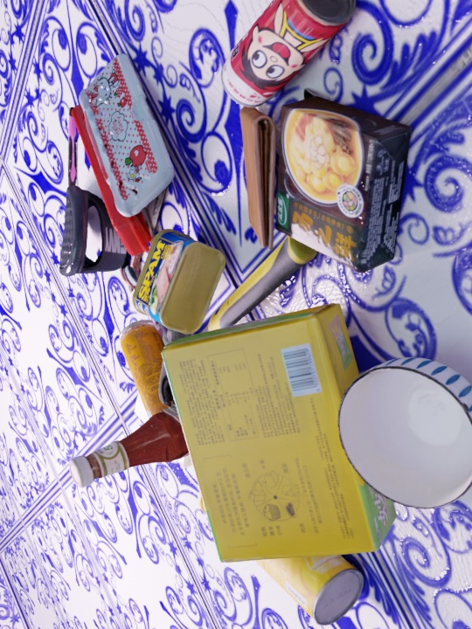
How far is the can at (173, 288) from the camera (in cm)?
87.1
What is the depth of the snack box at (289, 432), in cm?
71.8
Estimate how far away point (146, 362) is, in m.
0.992
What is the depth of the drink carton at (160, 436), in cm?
106.0
